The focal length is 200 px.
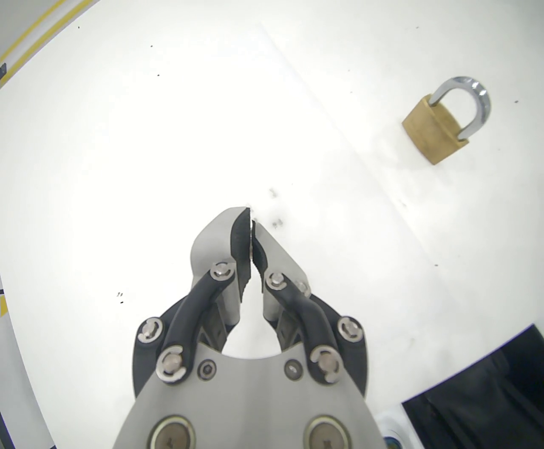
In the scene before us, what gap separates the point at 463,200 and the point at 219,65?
0.265m

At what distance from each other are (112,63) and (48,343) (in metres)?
0.344

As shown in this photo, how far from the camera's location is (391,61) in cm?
17.9

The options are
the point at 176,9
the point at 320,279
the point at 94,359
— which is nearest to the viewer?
the point at 320,279

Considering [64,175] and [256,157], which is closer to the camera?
[256,157]

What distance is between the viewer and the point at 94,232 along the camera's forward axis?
0.213m

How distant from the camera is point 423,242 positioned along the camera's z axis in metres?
0.157

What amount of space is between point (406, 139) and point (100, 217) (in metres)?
0.308

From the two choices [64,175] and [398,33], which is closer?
[398,33]

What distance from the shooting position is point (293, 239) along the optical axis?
0.174 meters

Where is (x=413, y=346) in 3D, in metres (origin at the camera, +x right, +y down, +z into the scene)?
(0.122, 0.093, 0.150)

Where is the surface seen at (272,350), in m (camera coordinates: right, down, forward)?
(0.013, 0.104, 0.167)

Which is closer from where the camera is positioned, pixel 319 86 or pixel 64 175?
pixel 319 86

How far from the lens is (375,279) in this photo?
0.526 feet

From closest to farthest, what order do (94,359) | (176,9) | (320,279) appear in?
(320,279), (94,359), (176,9)

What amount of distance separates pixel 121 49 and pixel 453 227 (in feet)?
1.340

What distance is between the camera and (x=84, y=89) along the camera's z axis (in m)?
0.243

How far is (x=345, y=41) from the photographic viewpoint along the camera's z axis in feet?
0.624

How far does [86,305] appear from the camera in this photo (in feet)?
0.670

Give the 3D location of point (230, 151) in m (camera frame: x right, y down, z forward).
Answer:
(-0.026, -0.073, 0.197)

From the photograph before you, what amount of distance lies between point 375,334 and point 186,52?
0.342 metres

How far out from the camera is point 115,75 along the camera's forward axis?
9.32 inches

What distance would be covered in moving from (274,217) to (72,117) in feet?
0.954
